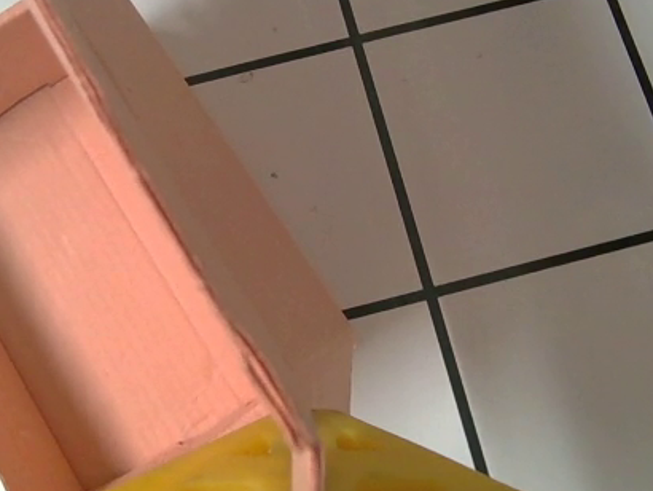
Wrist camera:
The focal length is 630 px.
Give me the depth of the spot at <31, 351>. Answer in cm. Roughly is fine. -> approx. 22 centimeters
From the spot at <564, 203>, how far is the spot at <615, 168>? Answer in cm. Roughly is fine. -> approx. 2 centimeters
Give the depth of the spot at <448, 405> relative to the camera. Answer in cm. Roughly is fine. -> approx. 22 centimeters
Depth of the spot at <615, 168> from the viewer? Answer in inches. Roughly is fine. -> approx. 9 inches
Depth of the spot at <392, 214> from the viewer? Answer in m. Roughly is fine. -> approx. 0.23 meters
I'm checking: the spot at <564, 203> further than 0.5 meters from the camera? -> no
